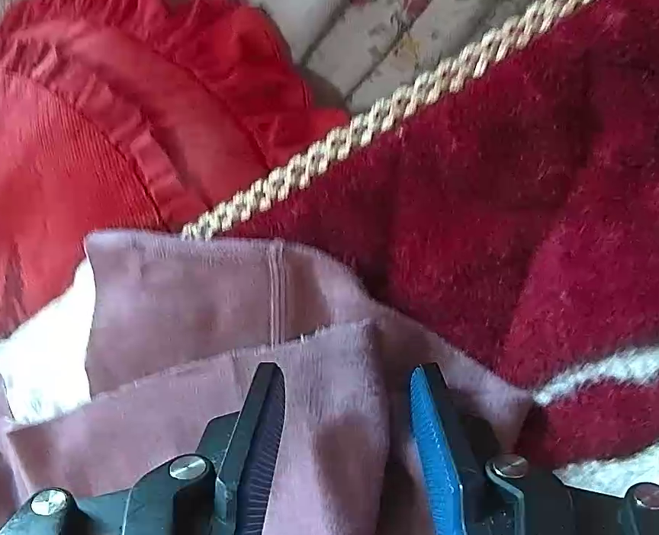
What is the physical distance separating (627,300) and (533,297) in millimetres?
27

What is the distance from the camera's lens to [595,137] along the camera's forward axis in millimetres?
105

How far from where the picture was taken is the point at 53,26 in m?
0.197

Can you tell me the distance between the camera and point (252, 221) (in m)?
0.155

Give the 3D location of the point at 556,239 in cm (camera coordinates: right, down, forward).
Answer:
(5.9, -0.7, 11.3)

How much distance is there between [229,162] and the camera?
0.177m

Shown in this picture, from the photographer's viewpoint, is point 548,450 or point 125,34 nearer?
point 548,450

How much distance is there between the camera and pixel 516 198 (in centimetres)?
12.0

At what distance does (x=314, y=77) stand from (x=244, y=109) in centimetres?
4.4

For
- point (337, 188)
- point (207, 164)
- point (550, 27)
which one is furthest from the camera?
point (207, 164)

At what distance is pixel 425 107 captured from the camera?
0.130 m

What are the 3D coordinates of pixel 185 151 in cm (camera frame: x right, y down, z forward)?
(-5.6, -4.5, 17.4)

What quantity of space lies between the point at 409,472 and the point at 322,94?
0.559ft

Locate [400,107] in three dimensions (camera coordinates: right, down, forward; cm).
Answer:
(2.1, -4.8, 13.4)

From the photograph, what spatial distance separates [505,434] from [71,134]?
198 millimetres

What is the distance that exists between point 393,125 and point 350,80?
3.57 inches

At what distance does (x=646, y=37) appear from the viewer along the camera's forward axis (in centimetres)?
9.1

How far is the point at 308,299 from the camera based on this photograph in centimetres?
14.0

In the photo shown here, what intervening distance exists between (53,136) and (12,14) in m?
0.173

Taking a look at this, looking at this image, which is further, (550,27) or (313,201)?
(313,201)

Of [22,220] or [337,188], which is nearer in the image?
[337,188]

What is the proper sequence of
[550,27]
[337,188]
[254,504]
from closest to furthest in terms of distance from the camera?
[254,504]
[550,27]
[337,188]

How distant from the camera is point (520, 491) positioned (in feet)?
0.232
